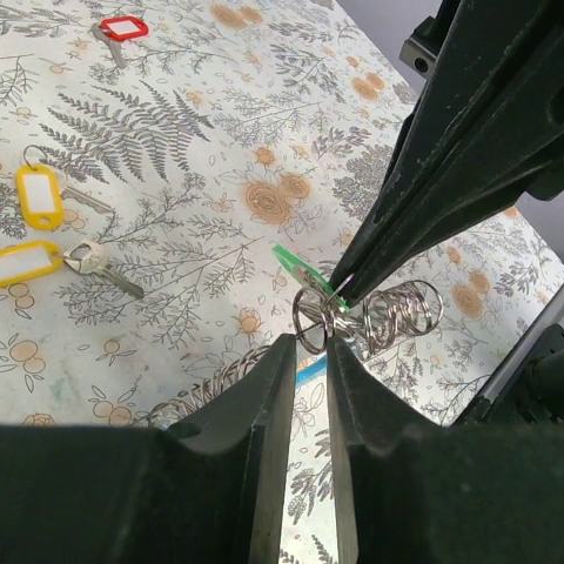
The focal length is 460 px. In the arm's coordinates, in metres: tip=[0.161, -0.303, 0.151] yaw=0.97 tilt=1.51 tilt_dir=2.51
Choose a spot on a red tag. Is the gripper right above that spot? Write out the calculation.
Red tag: pixel (122, 28)
Going straight down, the gripper lands at: (181, 454)
Gap right in the picture ≈ -0.119 m
Gap up in the picture ≈ 0.352 m
Picture right, in the arm's axes = (cos(yaw), sin(yaw)) = (cos(0.97), sin(0.97)) = (0.565, 0.825)
Picture up, in the arm's axes = (-sin(yaw), cos(yaw)) = (-0.825, 0.565)
Move = gap right × picture right + gap up × picture up = -0.119 × (0.565, 0.825) + 0.352 × (-0.825, 0.565) = (-0.358, 0.101) m
Target = tip + move = (0.161, -0.303) + (-0.358, 0.101) = (-0.197, -0.202) m
Distance to move = √((-0.358)² + 0.101²) = 0.372 m
Lined up (within 0.02 m)? 0.372 ≥ 0.02, so no
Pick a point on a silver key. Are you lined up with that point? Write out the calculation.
Silver key: pixel (96, 263)
Going straight down, the gripper lands at: (181, 454)
Gap right in the picture ≈ -0.073 m
Gap up in the picture ≈ 0.104 m
Picture right, in the arm's axes = (cos(yaw), sin(yaw)) = (cos(0.97), sin(0.97)) = (0.565, 0.825)
Picture up, in the arm's axes = (-sin(yaw), cos(yaw)) = (-0.825, 0.565)
Move = gap right × picture right + gap up × picture up = -0.073 × (0.565, 0.825) + 0.104 × (-0.825, 0.565) = (-0.127, -0.001) m
Target = tip + move = (0.161, -0.303) + (-0.127, -0.001) = (0.034, -0.304) m
Distance to move = √((-0.127)² + (-0.001)²) = 0.127 m
Lined up (within 0.02 m)? 0.127 ≥ 0.02, so no
